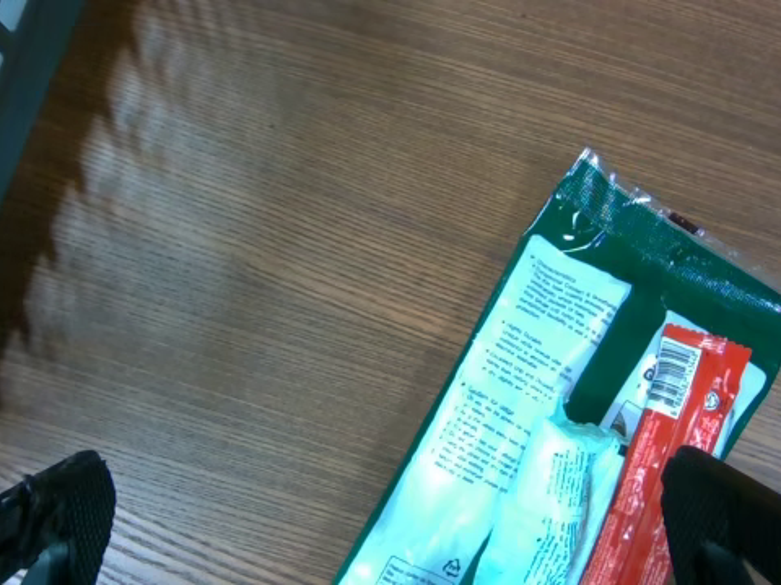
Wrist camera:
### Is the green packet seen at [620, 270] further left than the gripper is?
no

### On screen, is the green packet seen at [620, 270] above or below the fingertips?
above

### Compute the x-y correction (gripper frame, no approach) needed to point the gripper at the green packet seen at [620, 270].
right: 0.107 metres, down: 0.025 metres

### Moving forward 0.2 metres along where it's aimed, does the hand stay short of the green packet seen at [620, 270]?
no

